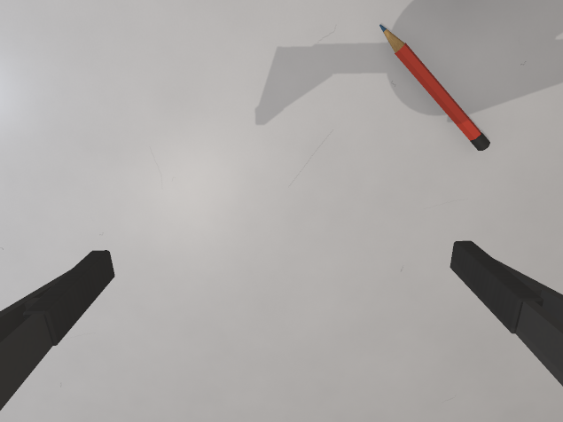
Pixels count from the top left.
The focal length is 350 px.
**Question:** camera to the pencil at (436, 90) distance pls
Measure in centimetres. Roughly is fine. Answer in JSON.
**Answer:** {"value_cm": 21}

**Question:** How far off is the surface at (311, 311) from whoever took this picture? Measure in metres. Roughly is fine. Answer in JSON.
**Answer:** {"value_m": 0.26}

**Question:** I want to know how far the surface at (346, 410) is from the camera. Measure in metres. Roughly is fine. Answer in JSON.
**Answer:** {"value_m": 0.29}

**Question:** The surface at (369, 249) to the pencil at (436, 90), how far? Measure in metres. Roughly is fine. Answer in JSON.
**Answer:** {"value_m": 0.11}

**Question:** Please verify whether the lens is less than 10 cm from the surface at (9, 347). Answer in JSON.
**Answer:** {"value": true}

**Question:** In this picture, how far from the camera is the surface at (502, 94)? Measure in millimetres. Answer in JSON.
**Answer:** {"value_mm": 213}

